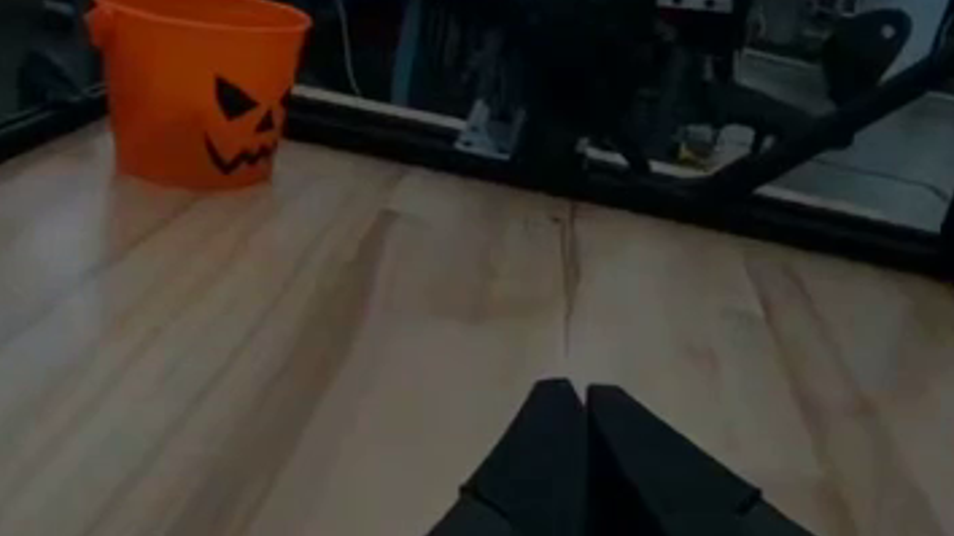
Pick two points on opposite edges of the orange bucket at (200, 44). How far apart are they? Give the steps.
Real span ≈ 11.5 cm
Edges: (107, 69), (284, 105)
Span in the image = √((284 − 107)² + (105 − 69)²) = 181 px
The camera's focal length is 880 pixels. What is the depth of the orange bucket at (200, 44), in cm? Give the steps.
Depth = focal length × real span / span in the image = 880 × 11.5 / 181 = 55.9 cm
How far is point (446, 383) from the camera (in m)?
0.44
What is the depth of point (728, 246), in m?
0.71
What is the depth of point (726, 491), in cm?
7.7
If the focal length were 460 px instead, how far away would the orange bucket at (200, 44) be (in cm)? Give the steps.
Depth = focal length × real span / span in the image = 460 × 11.5 / 181 = 29.2 cm
